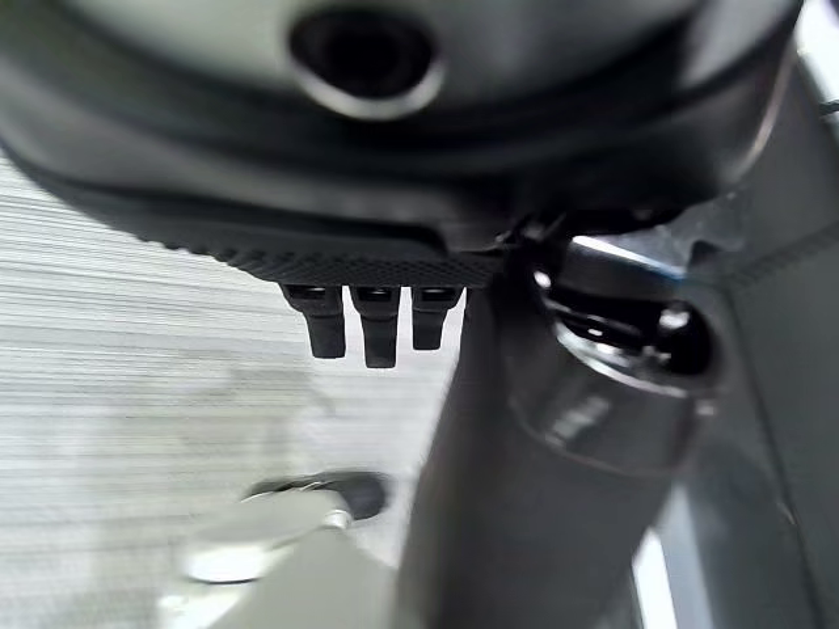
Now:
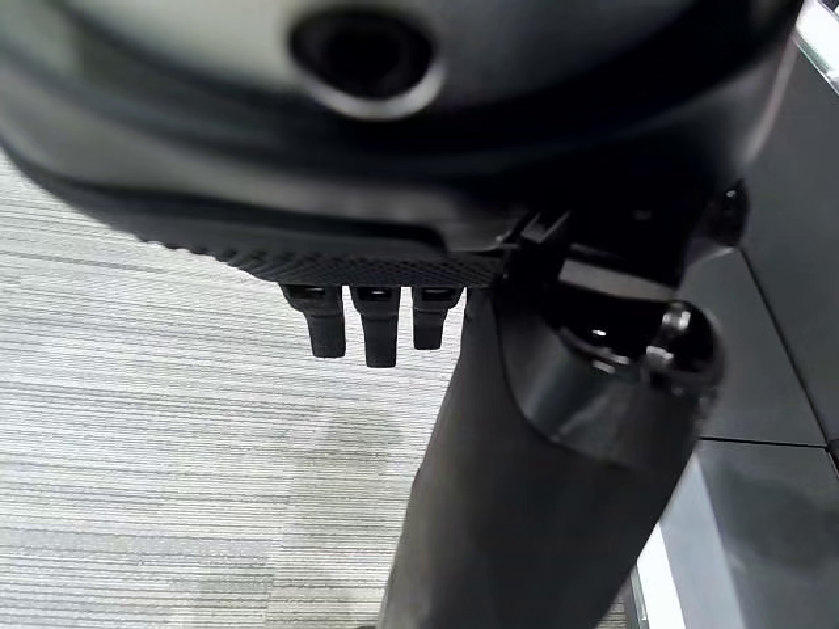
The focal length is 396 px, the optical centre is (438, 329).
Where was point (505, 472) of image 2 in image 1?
on the gripper
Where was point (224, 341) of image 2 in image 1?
hidden
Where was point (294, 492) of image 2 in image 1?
hidden
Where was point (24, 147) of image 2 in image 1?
on the gripper
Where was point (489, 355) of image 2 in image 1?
on the gripper
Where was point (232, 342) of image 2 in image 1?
hidden
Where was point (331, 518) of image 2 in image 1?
hidden
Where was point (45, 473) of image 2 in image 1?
[53, 283]
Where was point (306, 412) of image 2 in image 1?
hidden
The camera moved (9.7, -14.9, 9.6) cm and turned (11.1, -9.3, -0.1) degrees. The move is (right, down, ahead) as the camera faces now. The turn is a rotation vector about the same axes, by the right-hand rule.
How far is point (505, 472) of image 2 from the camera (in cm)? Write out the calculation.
In image 1: it moves with the camera, so can't triangulate
Depth ≈ 6.1 cm
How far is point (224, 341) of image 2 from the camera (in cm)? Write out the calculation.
In image 1: hidden, so can't triangulate
Depth ≈ 65.8 cm
